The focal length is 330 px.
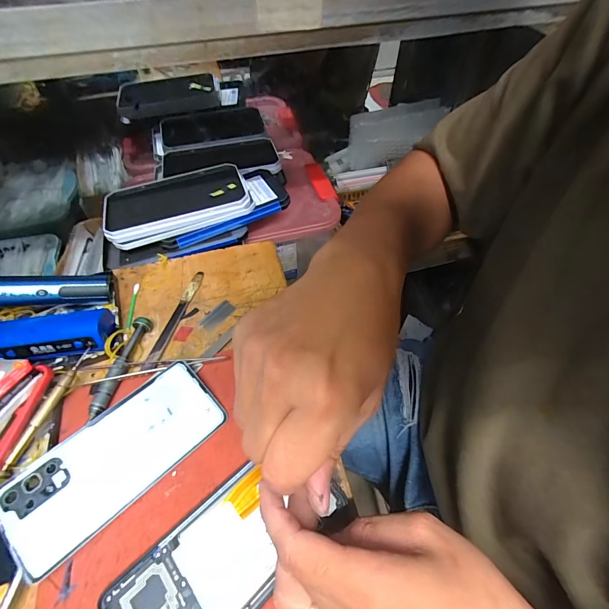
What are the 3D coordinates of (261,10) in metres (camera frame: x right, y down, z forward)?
(-0.031, -0.209, 0.237)

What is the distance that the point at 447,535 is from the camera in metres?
0.183

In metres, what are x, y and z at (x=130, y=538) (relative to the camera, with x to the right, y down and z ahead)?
(-0.121, 0.164, 0.232)

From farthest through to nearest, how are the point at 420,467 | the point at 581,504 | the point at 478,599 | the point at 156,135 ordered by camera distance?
1. the point at 156,135
2. the point at 420,467
3. the point at 581,504
4. the point at 478,599

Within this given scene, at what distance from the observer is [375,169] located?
1.974 feet

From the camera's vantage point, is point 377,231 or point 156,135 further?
point 156,135

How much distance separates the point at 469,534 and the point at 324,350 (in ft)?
0.924

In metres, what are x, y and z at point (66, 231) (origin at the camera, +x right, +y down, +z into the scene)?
(-0.398, -0.123, 0.556)

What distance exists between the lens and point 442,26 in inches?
10.82

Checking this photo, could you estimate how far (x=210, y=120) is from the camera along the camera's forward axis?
0.562 metres

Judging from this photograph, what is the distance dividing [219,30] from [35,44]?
0.394ft

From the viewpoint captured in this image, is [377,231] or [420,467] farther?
[420,467]

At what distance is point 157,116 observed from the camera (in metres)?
0.566

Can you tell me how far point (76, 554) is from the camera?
0.225m

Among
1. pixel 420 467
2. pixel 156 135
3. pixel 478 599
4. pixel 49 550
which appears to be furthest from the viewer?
pixel 156 135

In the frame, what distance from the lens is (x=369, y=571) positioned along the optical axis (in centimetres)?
16.0

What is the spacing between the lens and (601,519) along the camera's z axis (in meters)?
0.238

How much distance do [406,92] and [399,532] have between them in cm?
89.6

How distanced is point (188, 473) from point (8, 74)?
1.019 ft

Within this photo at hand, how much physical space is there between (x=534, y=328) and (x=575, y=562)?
17.8 cm

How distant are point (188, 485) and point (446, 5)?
423 mm

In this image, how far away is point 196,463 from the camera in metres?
0.261

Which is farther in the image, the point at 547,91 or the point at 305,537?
the point at 547,91
